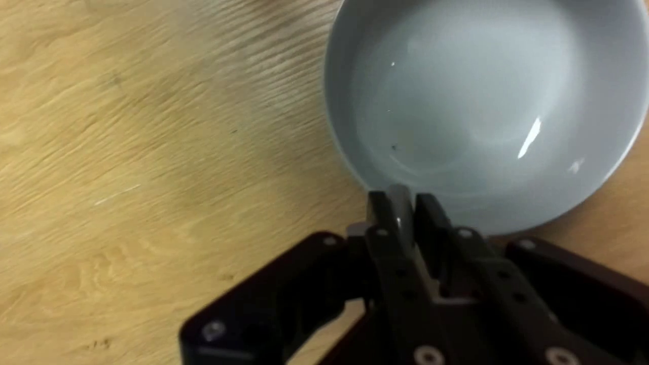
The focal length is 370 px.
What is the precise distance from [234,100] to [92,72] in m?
0.117

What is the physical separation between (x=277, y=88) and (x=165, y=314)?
0.214m

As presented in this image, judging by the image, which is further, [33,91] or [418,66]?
[33,91]

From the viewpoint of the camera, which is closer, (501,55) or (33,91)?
(501,55)

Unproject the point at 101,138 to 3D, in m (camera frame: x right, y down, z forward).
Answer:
(-0.184, -0.037, 0.302)

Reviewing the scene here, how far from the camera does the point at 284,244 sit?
30.1 centimetres

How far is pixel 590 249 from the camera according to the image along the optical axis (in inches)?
11.01

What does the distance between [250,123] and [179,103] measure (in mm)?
59

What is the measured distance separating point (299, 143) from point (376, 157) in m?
0.060

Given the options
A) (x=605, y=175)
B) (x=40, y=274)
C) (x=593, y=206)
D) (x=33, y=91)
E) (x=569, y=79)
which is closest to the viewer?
(x=605, y=175)

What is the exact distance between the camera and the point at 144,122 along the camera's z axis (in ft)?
0.974

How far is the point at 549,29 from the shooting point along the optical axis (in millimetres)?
250

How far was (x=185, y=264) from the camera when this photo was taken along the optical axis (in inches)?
12.26

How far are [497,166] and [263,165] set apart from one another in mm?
175

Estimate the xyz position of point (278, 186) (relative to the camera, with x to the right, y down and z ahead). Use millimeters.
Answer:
(-39, 2, 294)

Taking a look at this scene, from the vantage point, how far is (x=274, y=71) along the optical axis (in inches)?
11.10

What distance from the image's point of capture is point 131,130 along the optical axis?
0.981 feet

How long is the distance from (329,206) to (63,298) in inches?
9.87

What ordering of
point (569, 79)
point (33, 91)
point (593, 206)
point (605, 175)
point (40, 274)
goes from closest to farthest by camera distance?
1. point (605, 175)
2. point (569, 79)
3. point (593, 206)
4. point (33, 91)
5. point (40, 274)

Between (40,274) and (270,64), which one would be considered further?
(40,274)

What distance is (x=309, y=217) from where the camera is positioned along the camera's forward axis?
29.5cm

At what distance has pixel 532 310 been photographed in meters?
0.083

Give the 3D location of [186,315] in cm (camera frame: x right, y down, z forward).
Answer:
(-12.0, 11.3, 31.8)
